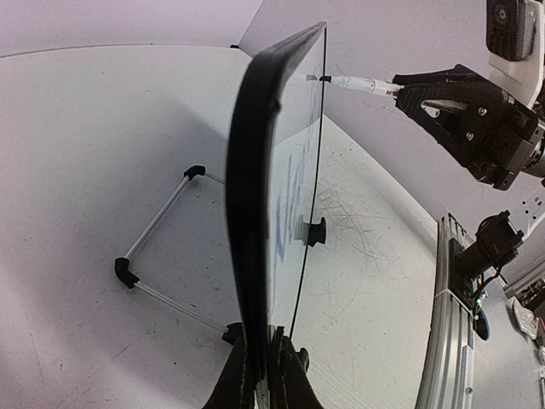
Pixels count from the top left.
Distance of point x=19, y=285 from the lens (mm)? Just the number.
150
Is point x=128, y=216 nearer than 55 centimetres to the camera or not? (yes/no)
Yes
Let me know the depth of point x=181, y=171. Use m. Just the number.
0.313
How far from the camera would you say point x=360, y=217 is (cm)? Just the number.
44.6
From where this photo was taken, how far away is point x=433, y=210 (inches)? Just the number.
25.7
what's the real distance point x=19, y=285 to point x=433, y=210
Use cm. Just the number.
78.8
